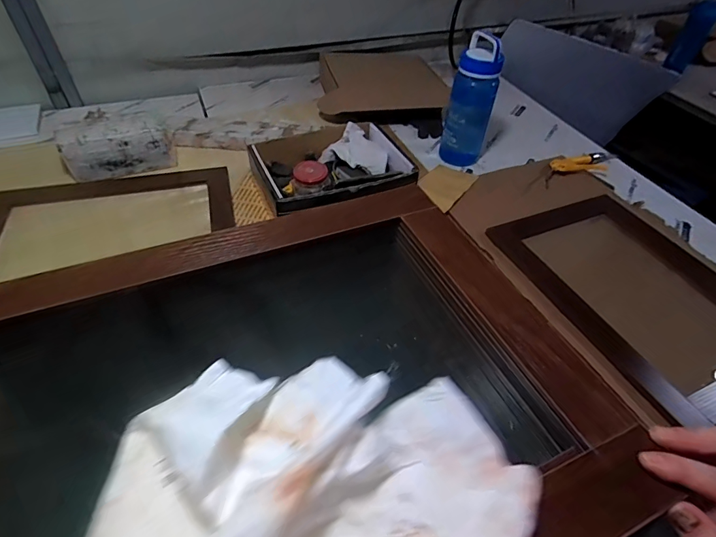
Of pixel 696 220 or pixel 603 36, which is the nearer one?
pixel 696 220

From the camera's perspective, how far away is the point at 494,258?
2.753ft

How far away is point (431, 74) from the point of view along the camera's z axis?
50.41 inches

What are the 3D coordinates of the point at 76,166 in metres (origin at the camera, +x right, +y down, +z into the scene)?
(-0.604, -0.218, 0.890)

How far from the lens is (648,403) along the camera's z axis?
0.62 meters

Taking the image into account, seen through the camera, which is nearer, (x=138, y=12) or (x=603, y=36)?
(x=138, y=12)

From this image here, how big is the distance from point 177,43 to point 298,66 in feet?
1.21

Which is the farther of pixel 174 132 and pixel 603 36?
pixel 603 36

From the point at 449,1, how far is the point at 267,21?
0.59 m

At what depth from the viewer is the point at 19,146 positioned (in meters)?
1.04

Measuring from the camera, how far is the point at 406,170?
88.0 centimetres

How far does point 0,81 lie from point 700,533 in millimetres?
1529

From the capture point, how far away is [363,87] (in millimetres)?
1181

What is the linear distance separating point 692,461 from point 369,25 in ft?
4.73

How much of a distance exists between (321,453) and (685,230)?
3.514 feet

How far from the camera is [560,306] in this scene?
2.408ft

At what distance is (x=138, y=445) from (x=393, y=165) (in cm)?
76.2

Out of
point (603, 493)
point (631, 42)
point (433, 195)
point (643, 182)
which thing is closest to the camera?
point (603, 493)

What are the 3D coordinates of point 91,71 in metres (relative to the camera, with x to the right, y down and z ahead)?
(-0.739, -0.545, 1.150)

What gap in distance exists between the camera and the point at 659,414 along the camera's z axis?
0.61 metres

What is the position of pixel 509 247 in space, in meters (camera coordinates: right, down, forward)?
(0.303, -0.041, 0.828)

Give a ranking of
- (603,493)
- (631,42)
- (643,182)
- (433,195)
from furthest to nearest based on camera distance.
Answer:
(631,42)
(643,182)
(433,195)
(603,493)

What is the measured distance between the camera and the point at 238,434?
10.19 inches
